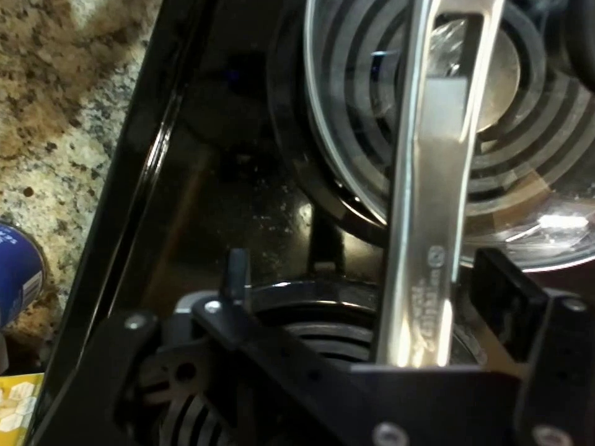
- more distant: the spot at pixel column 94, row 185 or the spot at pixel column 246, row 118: spot at pixel column 94, row 185
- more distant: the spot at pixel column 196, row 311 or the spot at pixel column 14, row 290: spot at pixel column 14, row 290
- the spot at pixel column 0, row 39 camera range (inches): 10
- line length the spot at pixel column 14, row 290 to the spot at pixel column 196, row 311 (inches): 8
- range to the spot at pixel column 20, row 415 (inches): 12
